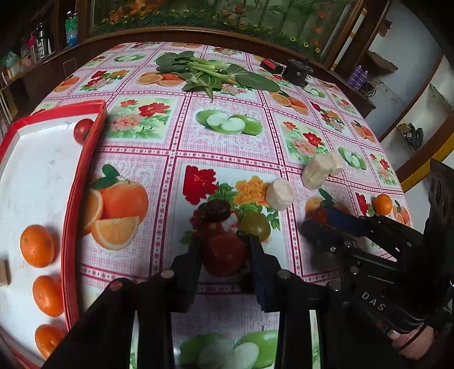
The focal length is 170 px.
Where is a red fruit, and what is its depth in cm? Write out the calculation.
Location: (224, 255)
Endpoints: (207, 272), (240, 238)
Apparent size = sqrt((240 - 207)**2 + (272 - 238)**2) = 47 px
Real size ~ 3.1 cm
Depth = focal length * real size / apparent size = 170 * 3.1 / 47 = 11.2 cm
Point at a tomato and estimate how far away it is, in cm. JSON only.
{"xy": [82, 130], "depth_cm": 12.5}
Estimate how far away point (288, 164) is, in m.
0.196
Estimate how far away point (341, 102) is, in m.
0.382
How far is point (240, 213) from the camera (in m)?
0.152
